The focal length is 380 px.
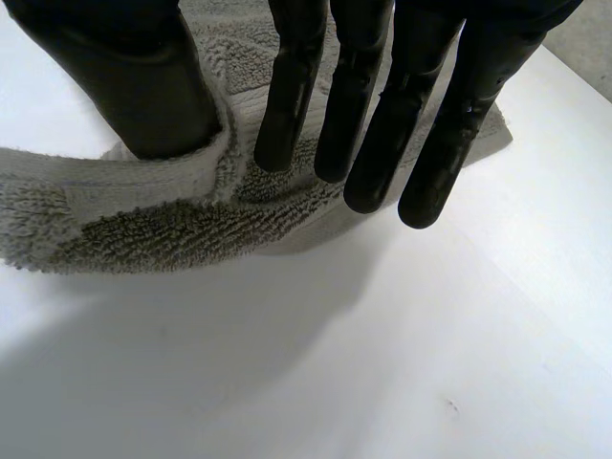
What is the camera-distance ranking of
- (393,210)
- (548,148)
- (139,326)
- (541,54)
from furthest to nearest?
(541,54)
(548,148)
(393,210)
(139,326)

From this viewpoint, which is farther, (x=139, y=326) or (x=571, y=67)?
(x=571, y=67)

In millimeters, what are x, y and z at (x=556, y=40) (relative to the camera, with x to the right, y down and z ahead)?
(404, -296, 594)

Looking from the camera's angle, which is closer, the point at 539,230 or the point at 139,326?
the point at 139,326

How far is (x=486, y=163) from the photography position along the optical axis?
0.310 meters

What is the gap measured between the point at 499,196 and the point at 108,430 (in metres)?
0.287

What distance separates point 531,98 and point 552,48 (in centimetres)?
24.6

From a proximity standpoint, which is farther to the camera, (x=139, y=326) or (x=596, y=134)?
(x=596, y=134)

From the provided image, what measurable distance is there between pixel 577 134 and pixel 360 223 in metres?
0.383

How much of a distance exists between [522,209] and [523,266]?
57 mm

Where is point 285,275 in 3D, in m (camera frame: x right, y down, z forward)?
(-0.009, 0.025, 0.190)

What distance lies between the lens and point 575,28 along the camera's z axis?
57.4 cm

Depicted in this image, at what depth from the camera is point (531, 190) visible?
0.315 meters

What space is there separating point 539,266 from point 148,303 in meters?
0.254

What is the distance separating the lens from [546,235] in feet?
0.939

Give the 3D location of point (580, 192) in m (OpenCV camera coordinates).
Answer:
(0.266, -0.032, 0.356)

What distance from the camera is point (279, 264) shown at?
0.191 m

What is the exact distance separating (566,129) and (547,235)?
22.6 cm

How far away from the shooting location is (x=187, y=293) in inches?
6.67

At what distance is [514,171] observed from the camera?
1.057 feet

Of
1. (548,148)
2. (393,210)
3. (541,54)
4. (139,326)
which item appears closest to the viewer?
(139,326)

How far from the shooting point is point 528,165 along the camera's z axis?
1.114ft

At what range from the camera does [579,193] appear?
35.3cm
